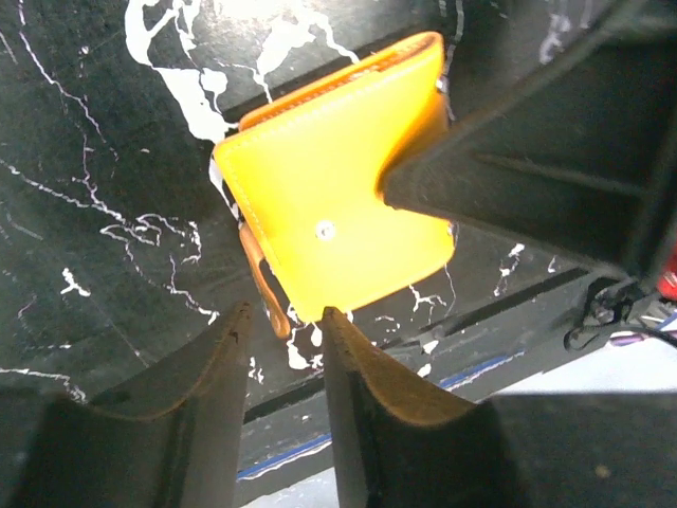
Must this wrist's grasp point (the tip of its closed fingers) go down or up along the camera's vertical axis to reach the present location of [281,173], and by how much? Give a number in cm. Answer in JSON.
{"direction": "up", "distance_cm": 4.6}

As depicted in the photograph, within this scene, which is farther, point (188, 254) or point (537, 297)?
point (537, 297)

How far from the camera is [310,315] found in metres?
0.208

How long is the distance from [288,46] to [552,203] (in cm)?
9.3

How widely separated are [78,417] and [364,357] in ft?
0.219

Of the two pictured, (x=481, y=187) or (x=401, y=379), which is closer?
(x=401, y=379)

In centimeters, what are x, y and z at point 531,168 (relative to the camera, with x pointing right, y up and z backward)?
(5.7, 2.5, -14.2)

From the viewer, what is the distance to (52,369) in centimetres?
18.5

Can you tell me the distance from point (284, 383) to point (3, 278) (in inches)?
6.32

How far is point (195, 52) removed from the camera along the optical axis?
0.419ft

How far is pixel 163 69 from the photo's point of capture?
127 millimetres

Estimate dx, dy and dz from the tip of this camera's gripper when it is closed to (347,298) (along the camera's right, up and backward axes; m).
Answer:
(0.022, -0.001, -0.061)

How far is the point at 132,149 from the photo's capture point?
139 mm

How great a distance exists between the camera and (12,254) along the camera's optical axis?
144 mm

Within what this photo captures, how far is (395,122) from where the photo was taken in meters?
0.158

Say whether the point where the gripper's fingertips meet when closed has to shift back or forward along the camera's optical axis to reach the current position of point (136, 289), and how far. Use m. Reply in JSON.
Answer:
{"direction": "forward", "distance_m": 0.027}

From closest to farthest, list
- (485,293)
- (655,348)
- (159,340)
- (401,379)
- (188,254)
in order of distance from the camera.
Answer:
(401,379)
(188,254)
(159,340)
(485,293)
(655,348)

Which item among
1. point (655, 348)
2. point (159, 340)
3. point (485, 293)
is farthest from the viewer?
point (655, 348)

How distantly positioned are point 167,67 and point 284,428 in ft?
0.826

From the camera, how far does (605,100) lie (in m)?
0.128

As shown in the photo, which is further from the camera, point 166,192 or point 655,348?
point 655,348

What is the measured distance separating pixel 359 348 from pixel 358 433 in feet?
0.080

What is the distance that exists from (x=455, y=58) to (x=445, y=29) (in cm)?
1.2

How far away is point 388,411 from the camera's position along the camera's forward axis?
64 millimetres

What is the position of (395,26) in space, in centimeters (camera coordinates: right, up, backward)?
(1.8, 7.3, -14.9)

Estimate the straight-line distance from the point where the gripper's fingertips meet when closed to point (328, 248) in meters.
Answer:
0.044

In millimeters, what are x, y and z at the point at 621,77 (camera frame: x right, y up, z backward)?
(72, 45, -125)
